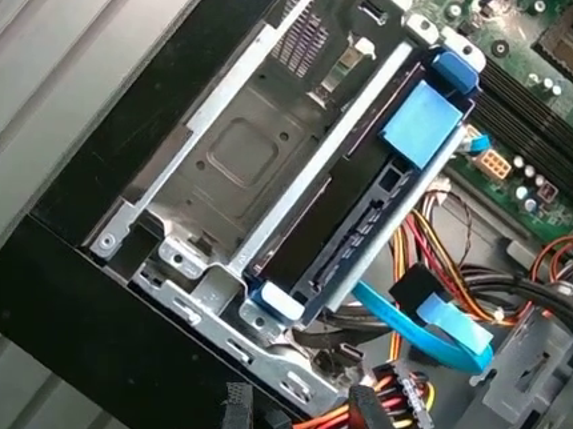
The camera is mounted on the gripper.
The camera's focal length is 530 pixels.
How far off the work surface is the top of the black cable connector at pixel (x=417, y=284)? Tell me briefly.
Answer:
Its top is 7.7 in up.
